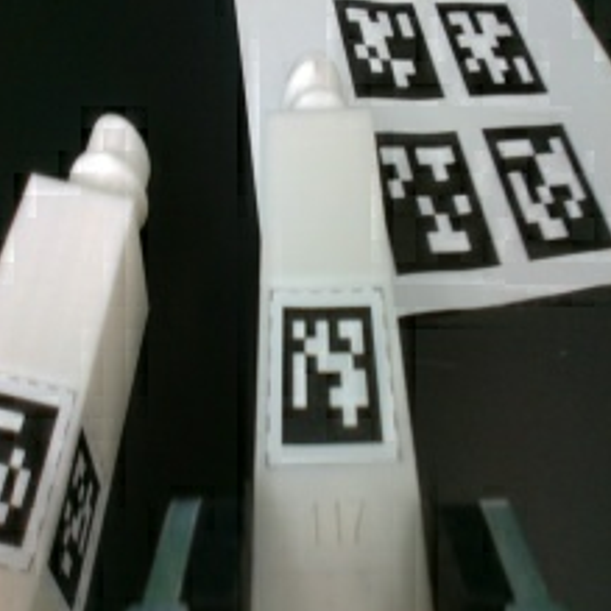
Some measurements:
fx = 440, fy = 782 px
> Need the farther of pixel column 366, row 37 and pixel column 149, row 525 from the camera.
Pixel column 366, row 37 is further.
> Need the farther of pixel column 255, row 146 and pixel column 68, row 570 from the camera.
Pixel column 255, row 146 is further.
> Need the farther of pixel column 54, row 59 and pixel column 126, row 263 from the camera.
Pixel column 54, row 59 is further.
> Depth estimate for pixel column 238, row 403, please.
Estimated at 147 millimetres.
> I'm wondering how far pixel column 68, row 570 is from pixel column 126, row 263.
50 millimetres or so.
